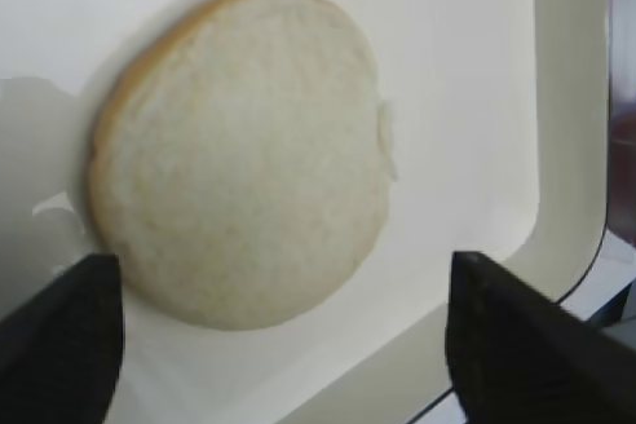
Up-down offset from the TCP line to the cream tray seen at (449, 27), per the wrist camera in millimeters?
31 mm up.
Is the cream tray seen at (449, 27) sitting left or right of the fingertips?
Right.
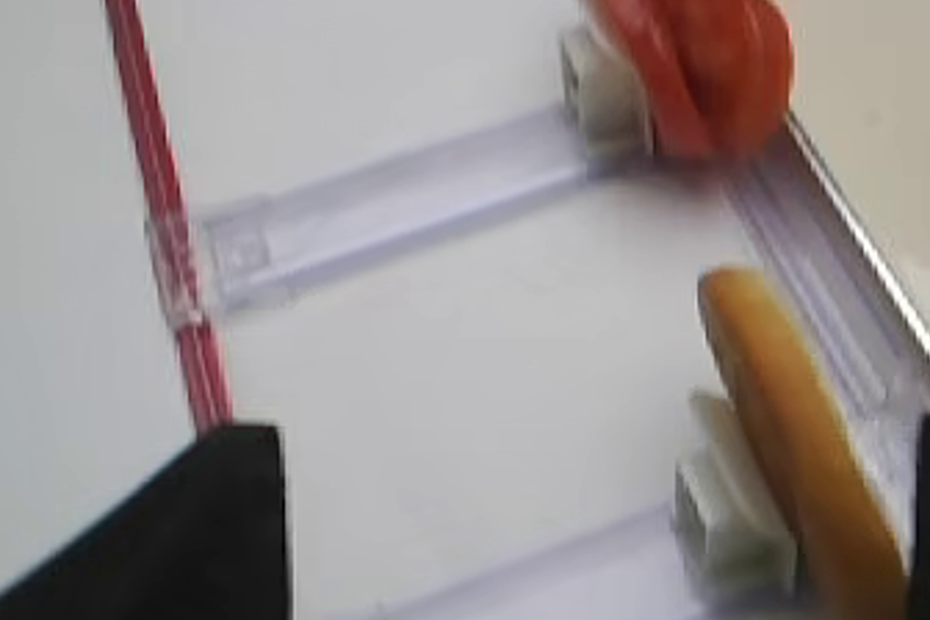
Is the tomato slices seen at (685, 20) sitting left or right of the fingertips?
Right.
